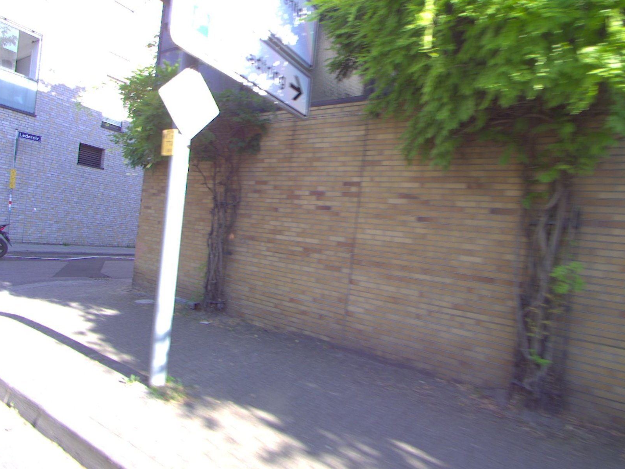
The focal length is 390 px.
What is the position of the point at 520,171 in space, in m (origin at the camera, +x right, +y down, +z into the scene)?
(1.98, -0.58, 3.70)

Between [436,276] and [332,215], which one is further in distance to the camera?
[332,215]

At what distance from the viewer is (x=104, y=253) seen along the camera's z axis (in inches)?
573

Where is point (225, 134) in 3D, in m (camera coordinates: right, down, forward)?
(-1.32, -1.46, 5.88)

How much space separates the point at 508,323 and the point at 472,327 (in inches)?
12.9

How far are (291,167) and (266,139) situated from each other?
632 mm

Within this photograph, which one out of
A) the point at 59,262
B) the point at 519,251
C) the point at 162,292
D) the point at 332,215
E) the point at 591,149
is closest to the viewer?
the point at 591,149

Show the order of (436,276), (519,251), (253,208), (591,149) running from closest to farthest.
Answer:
(591,149) < (519,251) < (436,276) < (253,208)

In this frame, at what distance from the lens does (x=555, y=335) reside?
11.3 ft

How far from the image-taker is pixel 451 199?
4.02 meters

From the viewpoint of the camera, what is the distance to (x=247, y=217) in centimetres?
561

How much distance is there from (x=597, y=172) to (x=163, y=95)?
11.9ft

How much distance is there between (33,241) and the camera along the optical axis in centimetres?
1360

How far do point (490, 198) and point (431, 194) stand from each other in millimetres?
590

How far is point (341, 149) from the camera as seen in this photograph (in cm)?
476

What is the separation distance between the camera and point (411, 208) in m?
4.27

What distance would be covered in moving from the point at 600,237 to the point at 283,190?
351 centimetres

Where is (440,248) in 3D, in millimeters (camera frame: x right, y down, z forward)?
(1333, 140, 4039)

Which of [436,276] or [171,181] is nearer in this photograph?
[436,276]

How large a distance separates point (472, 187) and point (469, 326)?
1.34 metres

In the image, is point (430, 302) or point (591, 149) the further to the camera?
point (430, 302)

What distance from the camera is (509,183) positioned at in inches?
147

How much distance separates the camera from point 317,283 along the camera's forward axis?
4.85 m
